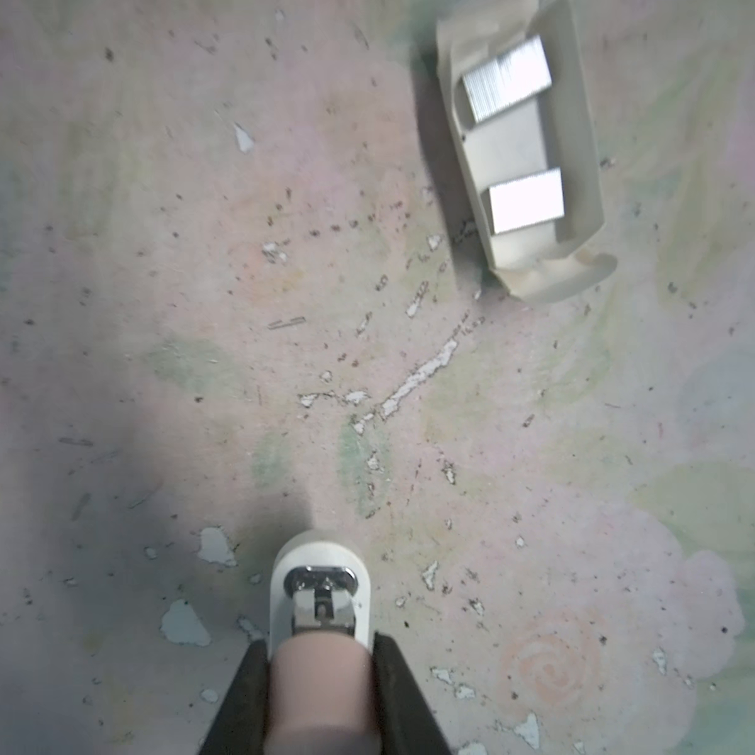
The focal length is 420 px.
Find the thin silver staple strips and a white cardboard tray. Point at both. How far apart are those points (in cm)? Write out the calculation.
Thin silver staple strips: pixel (525, 199), depth ~ 12.2 cm
White cardboard tray: pixel (581, 131), depth ~ 12.1 cm
Offset across the image ~ 2.3 cm
Depth offset = 12.2 - 12.1 = 0.1 cm
Total distance = sqrt(offset across the image**2 + depth offset**2) = sqrt(2.3**2 + 0.1**2) = 2.3 cm
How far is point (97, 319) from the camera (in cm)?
14.3
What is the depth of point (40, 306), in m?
0.14
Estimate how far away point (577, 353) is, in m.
0.14
